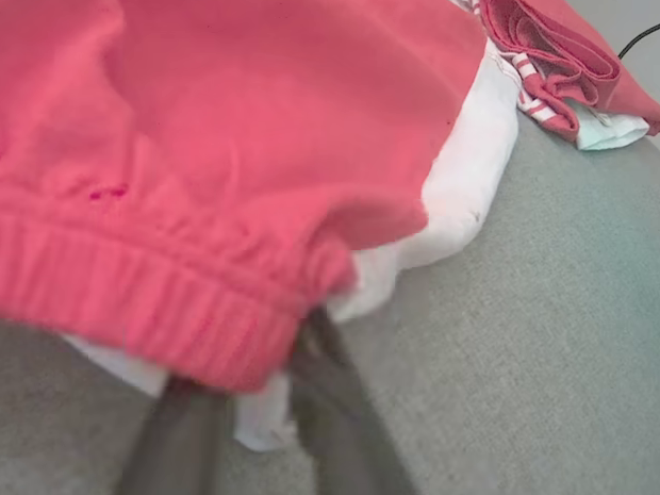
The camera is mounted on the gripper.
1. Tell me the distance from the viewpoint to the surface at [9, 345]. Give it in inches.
Approx. 3.8 inches
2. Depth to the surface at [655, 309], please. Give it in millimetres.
Approx. 293 millimetres
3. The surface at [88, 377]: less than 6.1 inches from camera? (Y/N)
Y
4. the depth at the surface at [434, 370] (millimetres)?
Approx. 165 millimetres
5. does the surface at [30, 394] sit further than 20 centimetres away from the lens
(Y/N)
N
